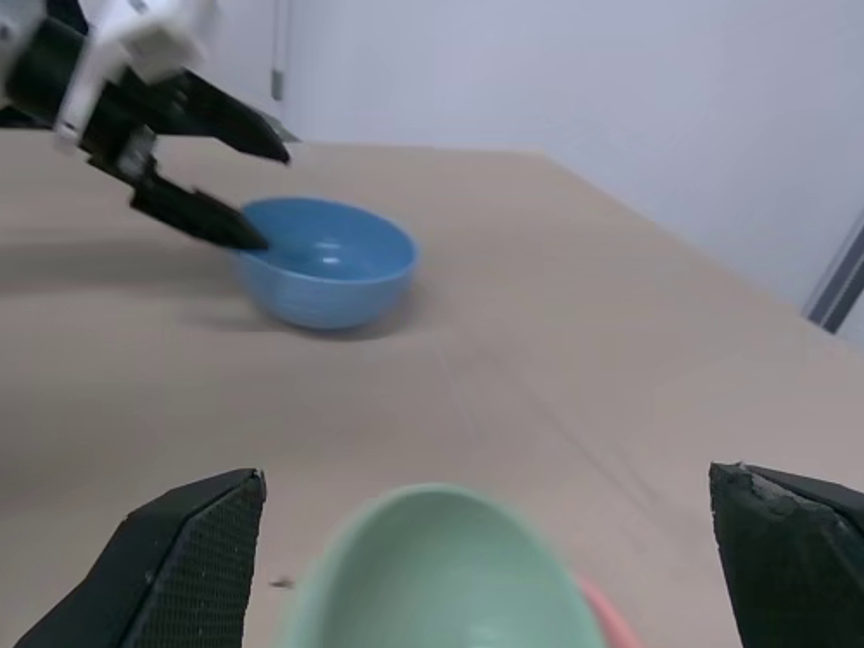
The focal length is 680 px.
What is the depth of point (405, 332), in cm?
47.4
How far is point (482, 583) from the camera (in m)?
0.251
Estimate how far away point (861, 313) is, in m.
0.818
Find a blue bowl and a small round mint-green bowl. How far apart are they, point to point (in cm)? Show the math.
Blue bowl: pixel (362, 258), depth ≈ 50.3 cm
Small round mint-green bowl: pixel (465, 638), depth ≈ 24.4 cm
Difference across the image ≈ 20.4 cm
Depth difference = 50.3 - 24.4 = 25.9 cm
Straight-line distance = √(difference across the image² + depth difference²) = √(20.4² + 25.9²) = 33.0 cm
